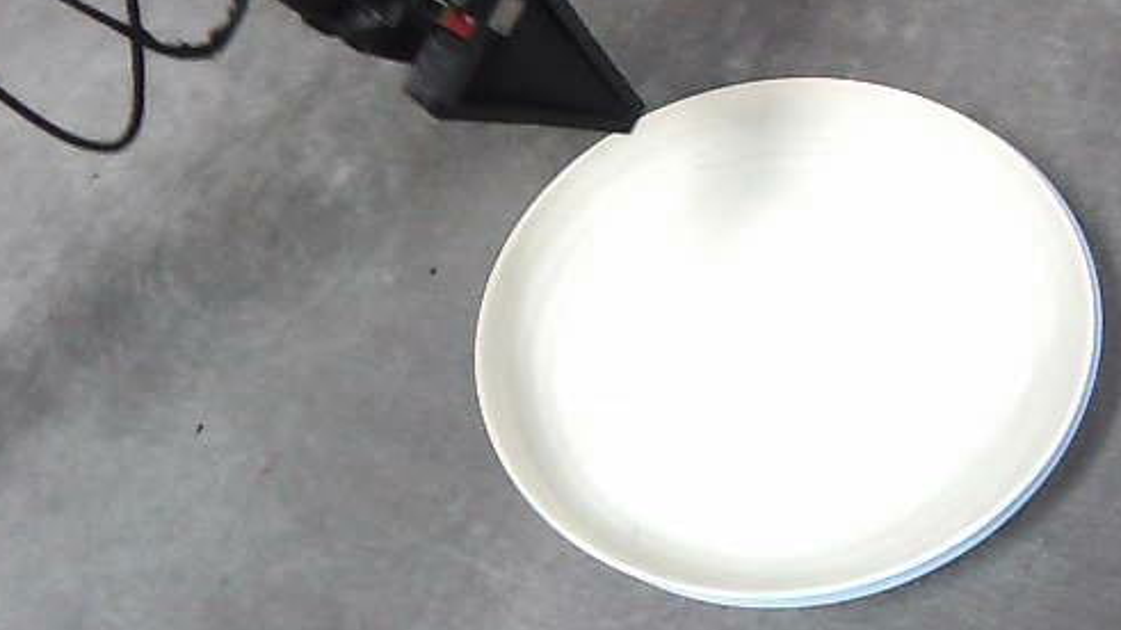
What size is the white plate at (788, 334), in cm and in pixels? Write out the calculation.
True span ≈ 21.4 cm
Opposite edges: (476, 343), (1099, 343)
Span in pixels = 1099 - 476 = 623 px
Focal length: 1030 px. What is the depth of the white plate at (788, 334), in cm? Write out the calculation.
Distance from the camera = focal length * true span / span in pixels = 1030 * 21.4 / 623 = 35.4 cm
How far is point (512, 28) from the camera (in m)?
0.332
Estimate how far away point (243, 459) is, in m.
0.430
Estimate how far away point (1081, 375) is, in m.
0.319
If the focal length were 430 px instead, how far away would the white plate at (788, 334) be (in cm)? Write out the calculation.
Distance from the camera = focal length * true span / span in pixels = 430 * 21.4 / 623 = 14.8 cm
